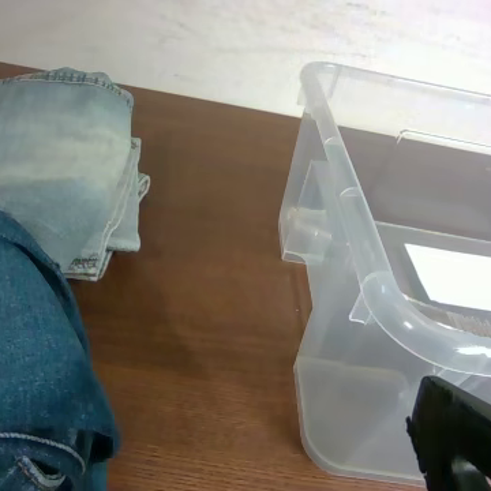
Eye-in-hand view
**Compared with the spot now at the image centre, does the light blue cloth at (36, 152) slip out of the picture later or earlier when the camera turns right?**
Earlier

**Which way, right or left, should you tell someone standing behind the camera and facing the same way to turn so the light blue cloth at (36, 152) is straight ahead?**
Left

